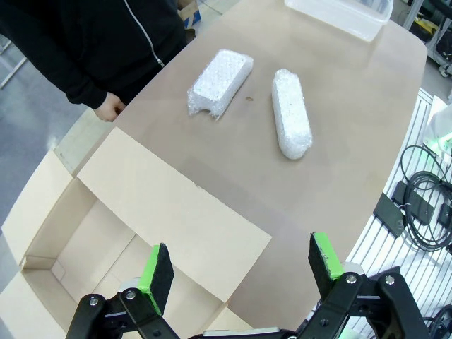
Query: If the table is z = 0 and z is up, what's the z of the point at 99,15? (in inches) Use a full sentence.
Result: The point at 99,15 is 7.5 inches above the table.
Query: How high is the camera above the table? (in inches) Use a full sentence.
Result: The lens's height over the table is 19.2 inches.
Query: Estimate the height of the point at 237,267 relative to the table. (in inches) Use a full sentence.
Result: Measured up from the table, the point at 237,267 is at 4.2 inches.
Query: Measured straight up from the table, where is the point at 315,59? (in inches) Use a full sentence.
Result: Relative to the table, the height of the point at 315,59 is 0.0 inches.
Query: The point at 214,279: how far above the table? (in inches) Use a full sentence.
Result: Relative to the table, the height of the point at 214,279 is 4.3 inches.
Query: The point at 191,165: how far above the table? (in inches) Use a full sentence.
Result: Relative to the table, the height of the point at 191,165 is 0.0 inches.
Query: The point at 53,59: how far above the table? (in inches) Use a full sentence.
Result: Relative to the table, the height of the point at 53,59 is 6.3 inches.
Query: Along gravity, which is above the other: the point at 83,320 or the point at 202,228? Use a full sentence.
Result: The one that's higher is the point at 83,320.
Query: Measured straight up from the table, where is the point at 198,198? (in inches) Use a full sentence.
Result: Relative to the table, the height of the point at 198,198 is 4.2 inches.
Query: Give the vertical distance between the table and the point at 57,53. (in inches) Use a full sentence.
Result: Measured up from the table, the point at 57,53 is at 6.4 inches.
